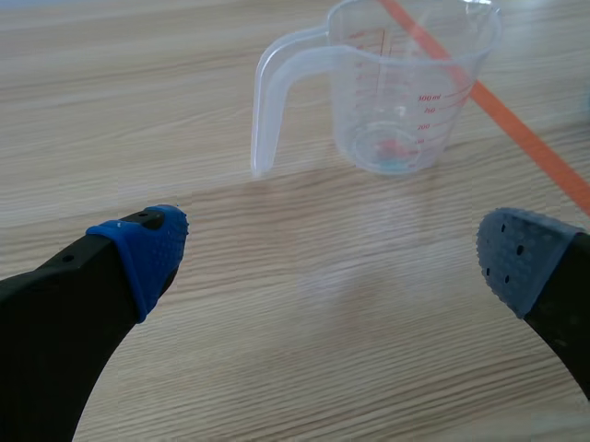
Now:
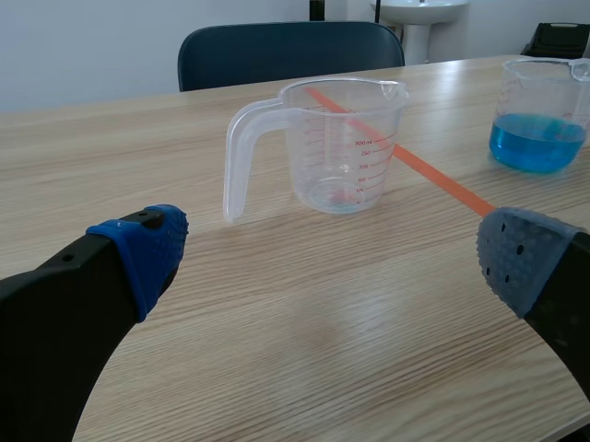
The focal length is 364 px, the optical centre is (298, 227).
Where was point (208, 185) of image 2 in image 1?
[238, 120]
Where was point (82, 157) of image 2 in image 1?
[104, 72]
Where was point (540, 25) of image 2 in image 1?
out of view
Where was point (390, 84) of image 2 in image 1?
[478, 3]
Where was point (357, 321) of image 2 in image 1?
[388, 324]
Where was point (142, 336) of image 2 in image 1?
[155, 314]
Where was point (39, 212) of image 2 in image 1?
[58, 144]
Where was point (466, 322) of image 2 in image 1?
[516, 341]
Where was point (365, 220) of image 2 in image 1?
[416, 185]
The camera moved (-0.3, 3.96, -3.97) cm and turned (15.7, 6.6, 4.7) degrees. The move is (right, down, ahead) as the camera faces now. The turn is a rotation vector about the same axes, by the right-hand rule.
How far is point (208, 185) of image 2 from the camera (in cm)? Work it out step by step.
Match in image 1: (238, 120)
Lens distortion: small
With the camera's turn undone = (238, 120) rotated by (-15.7, -6.6, -4.7) degrees = (193, 228)
Disparity in y = 228 - 185 = 43 px
Pixels from centre = 228 - 227 = 1 px
Depth = (focal length * move down - pixels from centre * move ahead) / disparity = (364 * 3.96 - 1 * (-3.97)) / 43 = (1441.44 - (-3.97)) / 43 = 1445.41 / 43 = 33.6 cm
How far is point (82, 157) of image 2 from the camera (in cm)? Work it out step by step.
Match in image 1: (104, 72)
Lens distortion: small
With the camera's turn undone = (104, 72) rotated by (-15.7, -6.6, -4.7) degrees = (54, 191)
Disparity in y = 191 - 157 = 34 px
Pixels from centre = 191 - 227 = -36 px
Depth = (focal length * move down - pixels from centre * move ahead) / disparity = (364 * 3.96 - (-36) * (-3.97)) / 34 = (1441.44 - 142.92) / 34 = 1298.52 / 34 = 38.2 cm
